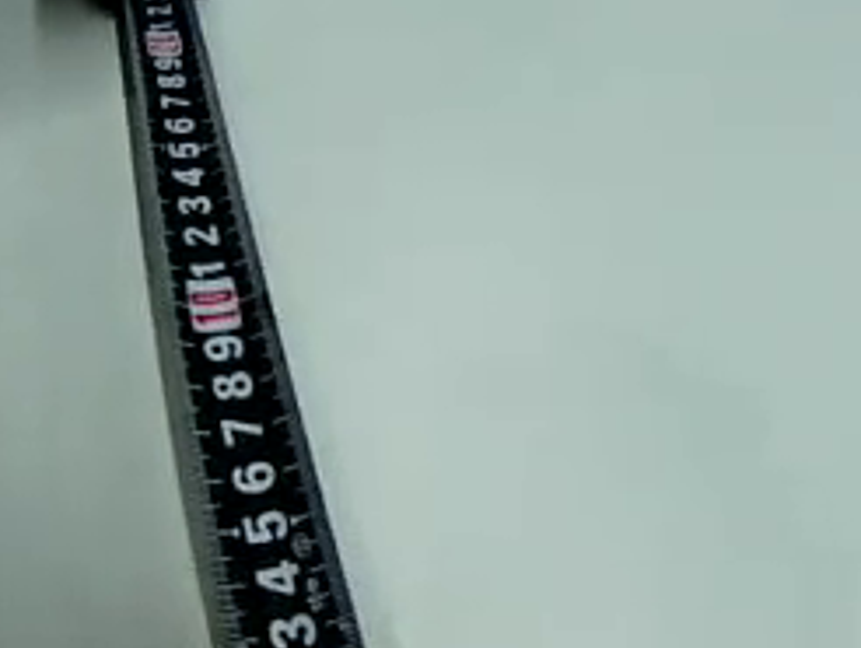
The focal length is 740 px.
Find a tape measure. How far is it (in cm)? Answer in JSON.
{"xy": [278, 604], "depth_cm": 12.6}
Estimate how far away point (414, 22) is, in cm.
21.6
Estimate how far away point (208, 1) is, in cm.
22.4
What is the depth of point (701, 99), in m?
0.20
